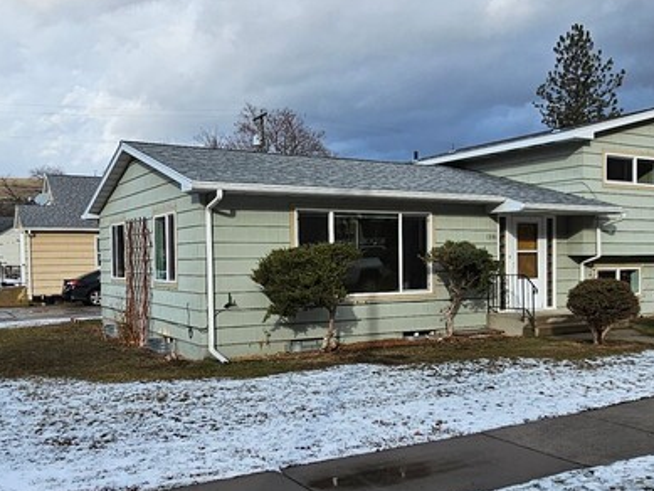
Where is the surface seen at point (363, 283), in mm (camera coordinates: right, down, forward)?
(675, 686, 12678)

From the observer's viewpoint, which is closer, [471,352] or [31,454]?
[31,454]

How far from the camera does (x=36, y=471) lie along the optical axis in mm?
6068

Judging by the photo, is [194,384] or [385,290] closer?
[194,384]

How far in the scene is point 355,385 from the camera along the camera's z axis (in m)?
9.08

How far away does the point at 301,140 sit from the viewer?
4875 cm

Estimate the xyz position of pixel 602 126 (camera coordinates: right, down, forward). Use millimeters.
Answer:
(6038, -2600, 15143)

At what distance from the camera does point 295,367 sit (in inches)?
419

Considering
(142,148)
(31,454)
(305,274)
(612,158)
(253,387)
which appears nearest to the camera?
(31,454)

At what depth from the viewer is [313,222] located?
12283 mm

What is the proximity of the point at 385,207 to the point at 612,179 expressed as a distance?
6.28m

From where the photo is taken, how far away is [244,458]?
20.5ft

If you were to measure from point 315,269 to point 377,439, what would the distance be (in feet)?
15.3

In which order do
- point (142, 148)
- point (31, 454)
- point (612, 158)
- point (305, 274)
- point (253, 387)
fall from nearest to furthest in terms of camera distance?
point (31, 454)
point (253, 387)
point (305, 274)
point (142, 148)
point (612, 158)

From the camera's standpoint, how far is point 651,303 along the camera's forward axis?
1667cm

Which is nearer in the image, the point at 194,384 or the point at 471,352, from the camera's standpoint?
the point at 194,384

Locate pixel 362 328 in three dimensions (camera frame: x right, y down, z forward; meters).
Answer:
(0.65, 1.50, 12.68)

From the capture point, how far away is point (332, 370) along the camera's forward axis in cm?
1021

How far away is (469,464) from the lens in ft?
19.1

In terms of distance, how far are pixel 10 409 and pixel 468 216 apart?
28.6 feet

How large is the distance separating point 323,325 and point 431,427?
5415 mm

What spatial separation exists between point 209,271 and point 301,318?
180cm

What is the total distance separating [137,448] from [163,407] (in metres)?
1.66
